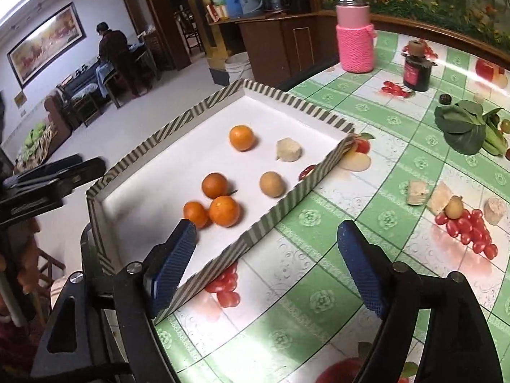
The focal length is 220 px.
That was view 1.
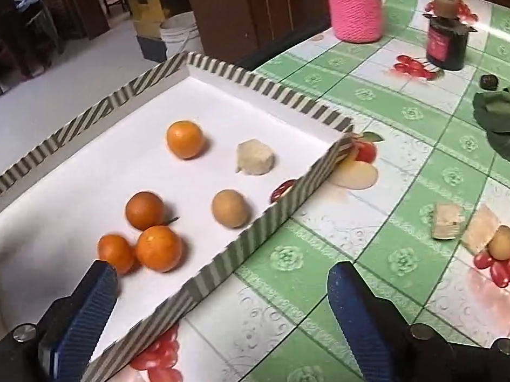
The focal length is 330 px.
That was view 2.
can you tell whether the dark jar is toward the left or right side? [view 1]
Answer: Right
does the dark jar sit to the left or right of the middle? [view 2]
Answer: Right
